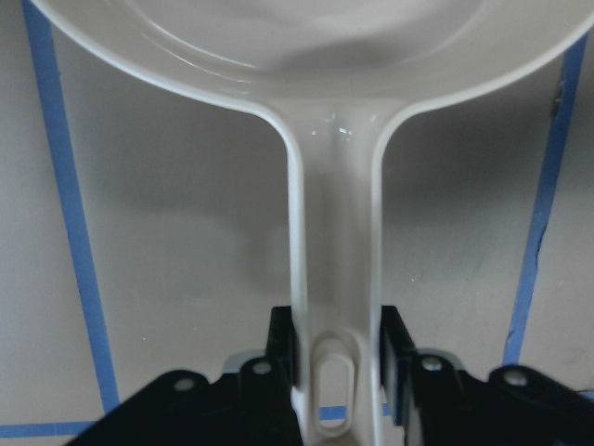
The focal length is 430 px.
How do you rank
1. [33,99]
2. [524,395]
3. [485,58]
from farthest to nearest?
1. [33,99]
2. [485,58]
3. [524,395]

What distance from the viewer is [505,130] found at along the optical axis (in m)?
0.213

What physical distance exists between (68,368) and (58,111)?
0.139 metres

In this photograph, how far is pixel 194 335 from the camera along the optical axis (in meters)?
0.238

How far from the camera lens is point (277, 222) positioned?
22.0 cm

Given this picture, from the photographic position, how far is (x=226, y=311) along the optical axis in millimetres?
235

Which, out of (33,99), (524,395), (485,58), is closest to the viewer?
(524,395)

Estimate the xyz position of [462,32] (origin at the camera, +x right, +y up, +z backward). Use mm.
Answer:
(69, 82, -188)

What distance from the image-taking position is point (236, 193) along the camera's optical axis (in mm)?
213

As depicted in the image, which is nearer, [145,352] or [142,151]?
[142,151]

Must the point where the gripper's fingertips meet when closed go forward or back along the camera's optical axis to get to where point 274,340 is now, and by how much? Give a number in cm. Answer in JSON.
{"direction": "back", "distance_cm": 3.1}

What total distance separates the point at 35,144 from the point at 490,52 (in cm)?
19.9

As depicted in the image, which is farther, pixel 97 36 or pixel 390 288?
pixel 390 288

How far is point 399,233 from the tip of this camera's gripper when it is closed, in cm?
8.5

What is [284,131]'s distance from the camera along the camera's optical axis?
5.60 inches

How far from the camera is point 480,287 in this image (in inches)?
9.56

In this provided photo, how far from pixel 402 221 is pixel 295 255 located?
0.098 meters

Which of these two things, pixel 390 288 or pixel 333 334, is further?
pixel 390 288

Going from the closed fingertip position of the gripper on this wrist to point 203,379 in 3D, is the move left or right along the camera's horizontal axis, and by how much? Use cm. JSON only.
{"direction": "left", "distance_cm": 3.7}

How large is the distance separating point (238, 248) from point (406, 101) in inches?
4.61

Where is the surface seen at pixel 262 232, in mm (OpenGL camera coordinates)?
(-22, -6, -221)

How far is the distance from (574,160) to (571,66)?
1.84 inches

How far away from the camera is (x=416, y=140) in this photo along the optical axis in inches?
8.31

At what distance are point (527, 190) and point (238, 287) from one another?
0.160 meters

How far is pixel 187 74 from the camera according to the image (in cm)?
15.5

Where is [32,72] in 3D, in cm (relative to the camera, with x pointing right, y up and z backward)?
(-11.7, 6.4, -18.7)

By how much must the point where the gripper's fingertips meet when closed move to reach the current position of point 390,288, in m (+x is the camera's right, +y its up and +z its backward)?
(0.036, 0.002, -0.079)
